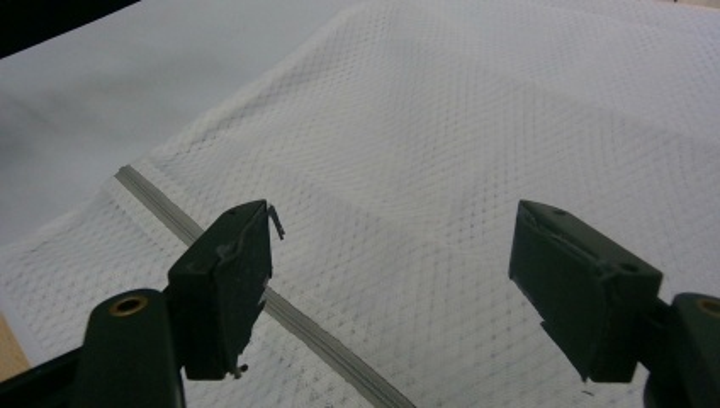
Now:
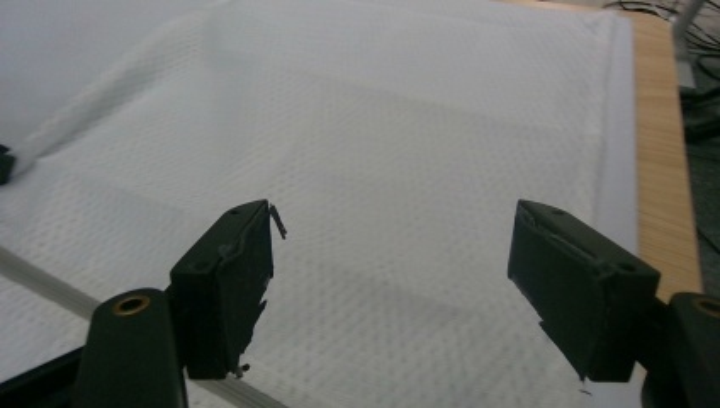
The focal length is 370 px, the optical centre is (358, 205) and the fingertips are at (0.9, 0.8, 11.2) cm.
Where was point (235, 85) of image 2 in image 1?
[414, 83]
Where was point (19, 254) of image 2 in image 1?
[193, 218]
